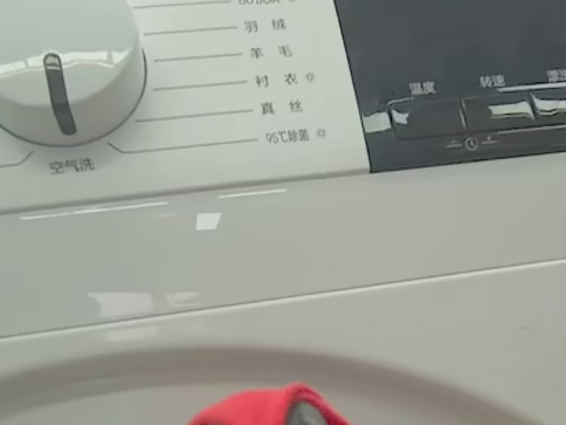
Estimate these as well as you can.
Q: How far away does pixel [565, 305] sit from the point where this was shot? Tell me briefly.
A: Depth: 22.2 centimetres.
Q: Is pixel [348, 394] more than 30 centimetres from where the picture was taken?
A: no
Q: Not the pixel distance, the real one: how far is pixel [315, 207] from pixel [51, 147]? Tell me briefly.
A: approx 8.5 centimetres
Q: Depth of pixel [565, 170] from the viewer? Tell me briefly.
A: 23.5 centimetres.
